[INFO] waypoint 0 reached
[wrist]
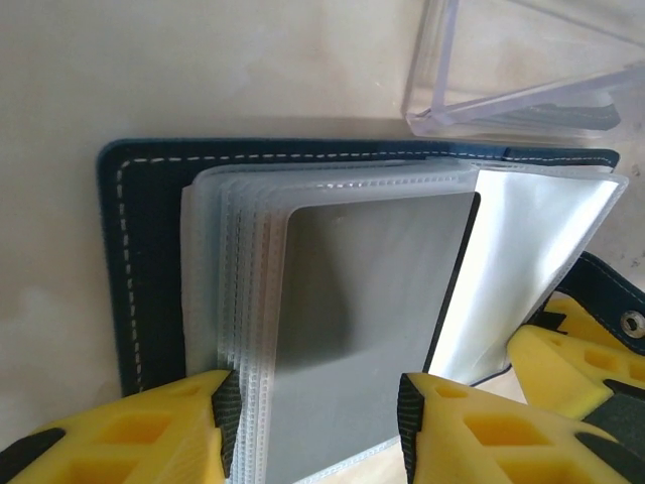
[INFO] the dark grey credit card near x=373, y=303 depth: 9.5 centimeters.
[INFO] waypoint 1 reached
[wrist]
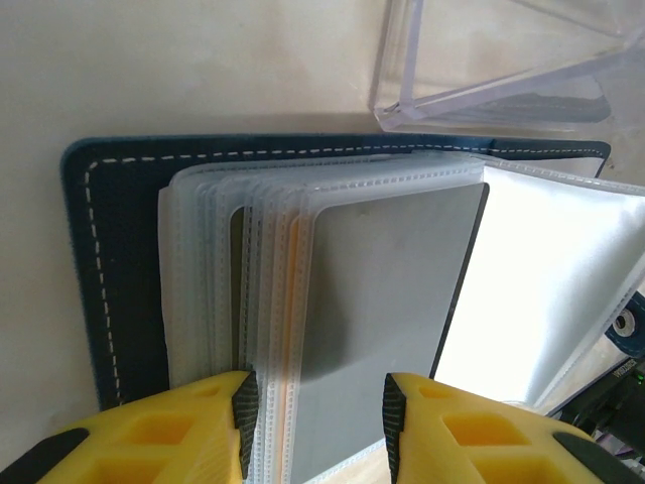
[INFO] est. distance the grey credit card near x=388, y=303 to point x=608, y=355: 33.8 centimeters.
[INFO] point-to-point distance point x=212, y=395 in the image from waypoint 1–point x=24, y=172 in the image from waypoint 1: 5.0 centimeters.
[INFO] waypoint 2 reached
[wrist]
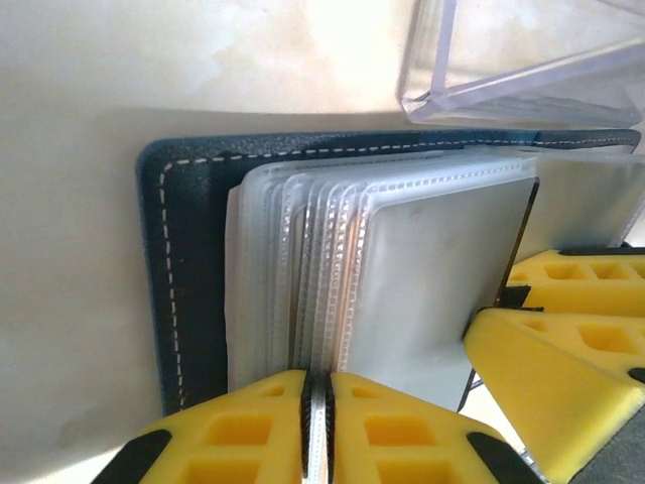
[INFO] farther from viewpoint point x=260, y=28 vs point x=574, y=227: Point x=574, y=227.
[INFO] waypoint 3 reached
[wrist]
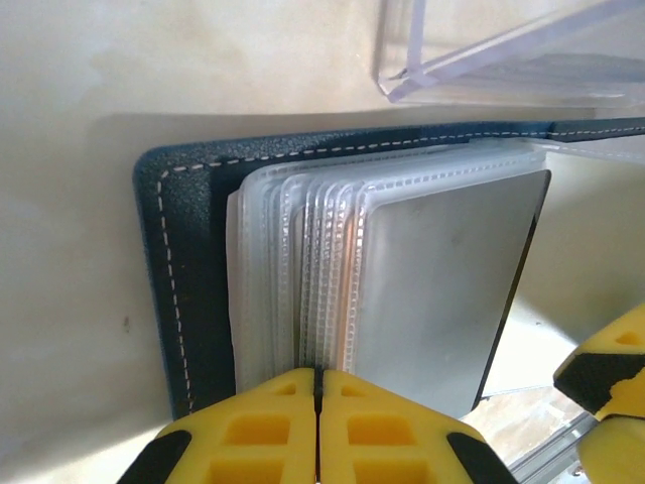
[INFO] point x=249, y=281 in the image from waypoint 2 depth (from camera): 7.7 centimeters.
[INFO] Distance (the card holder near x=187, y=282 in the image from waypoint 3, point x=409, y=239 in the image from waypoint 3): 4.6 centimeters.
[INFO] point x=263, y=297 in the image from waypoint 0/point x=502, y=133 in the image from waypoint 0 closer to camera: Point x=263, y=297 in the image from waypoint 0.
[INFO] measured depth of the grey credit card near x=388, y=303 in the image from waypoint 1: 9.7 centimeters.
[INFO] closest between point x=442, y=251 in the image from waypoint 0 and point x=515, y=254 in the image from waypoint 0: Point x=442, y=251 in the image from waypoint 0.
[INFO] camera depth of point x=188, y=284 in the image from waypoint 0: 8.1 centimeters.
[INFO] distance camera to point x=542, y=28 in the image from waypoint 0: 10.7 centimeters.
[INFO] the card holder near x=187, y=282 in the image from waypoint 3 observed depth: 7.6 centimeters.
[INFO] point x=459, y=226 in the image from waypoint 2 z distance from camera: 9.0 centimeters.
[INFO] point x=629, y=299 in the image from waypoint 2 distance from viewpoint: 10.9 centimeters.
